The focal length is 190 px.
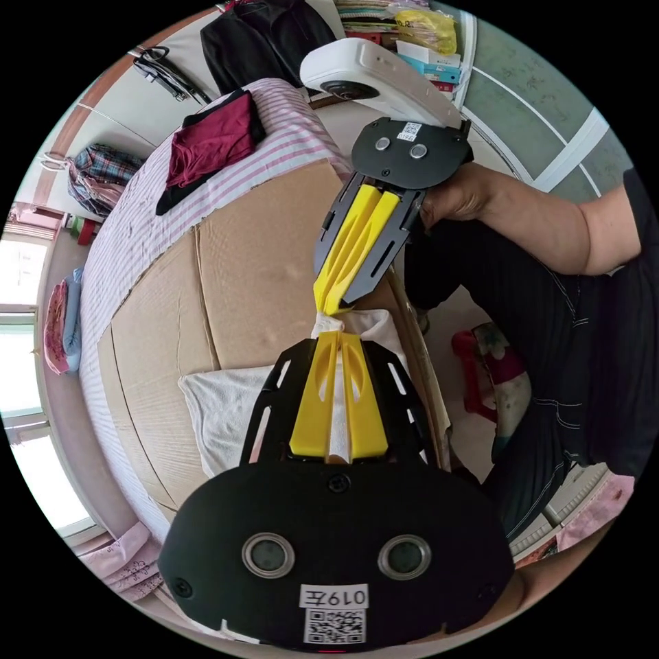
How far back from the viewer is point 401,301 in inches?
12.26

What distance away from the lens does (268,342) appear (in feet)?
1.15

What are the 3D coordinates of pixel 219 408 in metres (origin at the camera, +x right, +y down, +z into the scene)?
(-0.251, 0.163, 0.368)

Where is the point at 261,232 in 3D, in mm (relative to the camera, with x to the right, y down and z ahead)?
(-147, -213, 355)

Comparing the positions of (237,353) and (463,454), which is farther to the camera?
(463,454)

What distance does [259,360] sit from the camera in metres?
0.36

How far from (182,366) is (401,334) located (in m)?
0.52

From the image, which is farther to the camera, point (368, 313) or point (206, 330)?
point (206, 330)

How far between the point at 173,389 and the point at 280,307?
40.9cm

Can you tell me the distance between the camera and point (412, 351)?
0.30 meters

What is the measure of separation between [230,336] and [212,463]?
0.33 metres

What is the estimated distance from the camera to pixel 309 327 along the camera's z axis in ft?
1.11

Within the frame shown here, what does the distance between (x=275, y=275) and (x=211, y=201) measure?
0.38 meters

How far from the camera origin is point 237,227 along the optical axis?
366 mm

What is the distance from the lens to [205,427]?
14.30 inches

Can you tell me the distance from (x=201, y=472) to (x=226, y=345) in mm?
428

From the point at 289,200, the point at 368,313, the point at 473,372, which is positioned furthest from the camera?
the point at 473,372

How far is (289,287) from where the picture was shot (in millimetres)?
345

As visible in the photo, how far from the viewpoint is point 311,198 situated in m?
0.34

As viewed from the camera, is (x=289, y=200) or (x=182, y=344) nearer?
(x=289, y=200)

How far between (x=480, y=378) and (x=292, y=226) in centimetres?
127.9

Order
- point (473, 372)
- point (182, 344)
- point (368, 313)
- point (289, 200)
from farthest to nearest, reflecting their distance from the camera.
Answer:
1. point (473, 372)
2. point (182, 344)
3. point (289, 200)
4. point (368, 313)

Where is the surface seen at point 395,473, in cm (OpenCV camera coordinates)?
(2.0, 4.3, 4.9)
